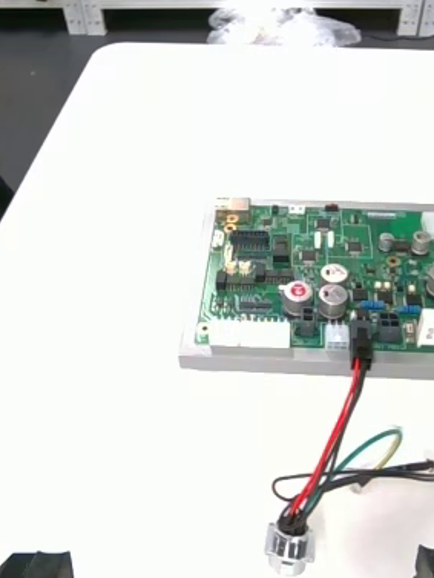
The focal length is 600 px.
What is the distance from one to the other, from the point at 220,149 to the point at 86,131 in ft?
0.634

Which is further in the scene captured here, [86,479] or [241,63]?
[241,63]

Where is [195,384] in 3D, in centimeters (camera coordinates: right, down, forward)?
(-1.9, 8.5, 54.1)

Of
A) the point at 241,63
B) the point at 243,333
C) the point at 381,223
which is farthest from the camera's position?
the point at 241,63

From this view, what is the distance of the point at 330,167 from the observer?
763mm

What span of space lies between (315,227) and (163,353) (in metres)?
0.195

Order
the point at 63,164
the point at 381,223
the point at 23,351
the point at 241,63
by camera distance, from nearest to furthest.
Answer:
the point at 381,223
the point at 23,351
the point at 63,164
the point at 241,63

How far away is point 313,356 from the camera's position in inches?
14.93

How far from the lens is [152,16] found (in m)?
2.700

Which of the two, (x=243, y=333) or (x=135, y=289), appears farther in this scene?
(x=135, y=289)

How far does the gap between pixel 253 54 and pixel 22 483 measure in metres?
0.780

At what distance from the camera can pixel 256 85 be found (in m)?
0.924

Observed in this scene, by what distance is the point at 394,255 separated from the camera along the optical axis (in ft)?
1.451

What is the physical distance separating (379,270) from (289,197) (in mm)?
310

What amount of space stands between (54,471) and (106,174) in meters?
0.409

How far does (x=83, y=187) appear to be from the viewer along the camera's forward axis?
758mm

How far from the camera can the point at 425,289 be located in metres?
0.417

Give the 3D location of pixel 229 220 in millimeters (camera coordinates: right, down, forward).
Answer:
(10, -53, 467)

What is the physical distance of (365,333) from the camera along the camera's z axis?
1.245 feet

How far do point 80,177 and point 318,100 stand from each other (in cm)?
36.6

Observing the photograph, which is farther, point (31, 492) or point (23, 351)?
point (23, 351)

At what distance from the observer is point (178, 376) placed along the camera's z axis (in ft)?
1.803

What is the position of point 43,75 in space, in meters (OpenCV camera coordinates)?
(-0.661, -0.818, 2.359)
